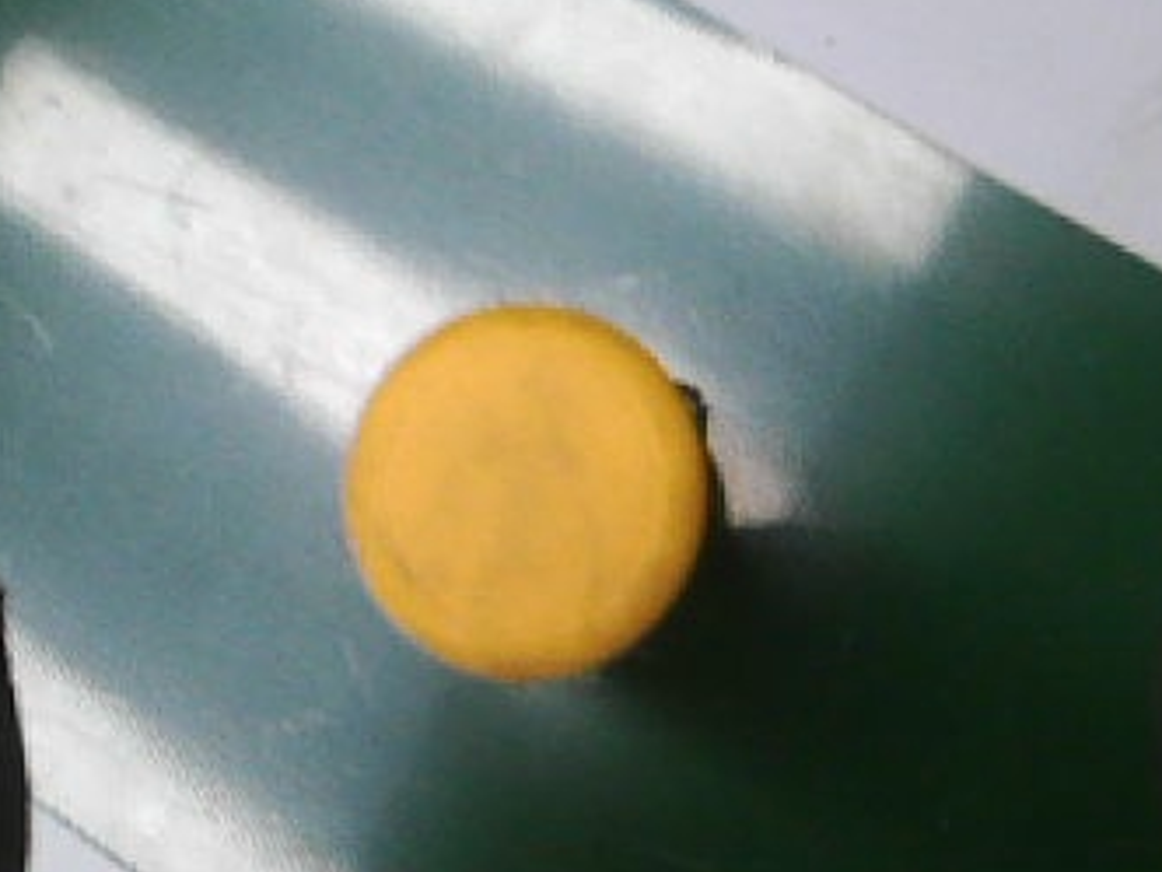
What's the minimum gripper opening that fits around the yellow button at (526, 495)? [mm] 34mm
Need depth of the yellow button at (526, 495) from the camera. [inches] 6.3in
